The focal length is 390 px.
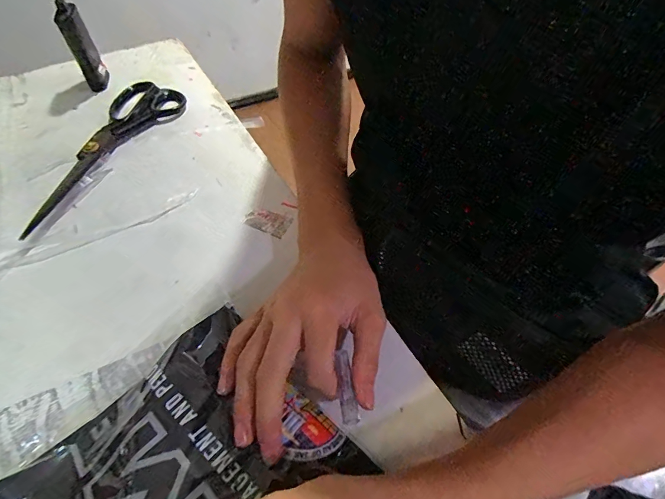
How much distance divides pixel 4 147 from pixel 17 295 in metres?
0.188

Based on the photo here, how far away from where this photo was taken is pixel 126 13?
730 mm

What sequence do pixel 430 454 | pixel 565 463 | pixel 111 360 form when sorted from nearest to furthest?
pixel 565 463, pixel 430 454, pixel 111 360

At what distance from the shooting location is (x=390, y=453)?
268 mm

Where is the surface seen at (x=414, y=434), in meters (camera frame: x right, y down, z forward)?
(0.058, 0.132, 0.274)

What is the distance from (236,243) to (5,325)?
19.2 cm

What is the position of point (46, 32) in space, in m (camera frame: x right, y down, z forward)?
(-0.335, -0.254, 0.461)

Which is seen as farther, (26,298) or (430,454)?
(26,298)

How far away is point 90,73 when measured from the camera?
0.466 m

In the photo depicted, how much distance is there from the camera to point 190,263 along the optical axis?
0.354 meters

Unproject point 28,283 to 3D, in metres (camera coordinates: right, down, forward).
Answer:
(-0.258, 0.029, 0.335)

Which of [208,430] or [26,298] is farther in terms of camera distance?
[26,298]

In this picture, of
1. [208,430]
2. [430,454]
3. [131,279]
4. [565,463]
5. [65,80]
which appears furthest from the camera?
[65,80]

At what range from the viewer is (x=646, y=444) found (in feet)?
0.684

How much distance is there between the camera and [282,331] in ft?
0.835

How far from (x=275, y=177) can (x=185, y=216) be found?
3.92 inches

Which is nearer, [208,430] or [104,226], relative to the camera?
[208,430]

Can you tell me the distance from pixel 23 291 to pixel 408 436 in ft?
1.096

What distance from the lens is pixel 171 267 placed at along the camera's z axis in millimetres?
349

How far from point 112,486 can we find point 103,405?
7.0cm

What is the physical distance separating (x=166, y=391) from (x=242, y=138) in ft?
0.962

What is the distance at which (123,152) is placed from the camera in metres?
0.424

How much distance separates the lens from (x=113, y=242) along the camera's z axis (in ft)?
1.182
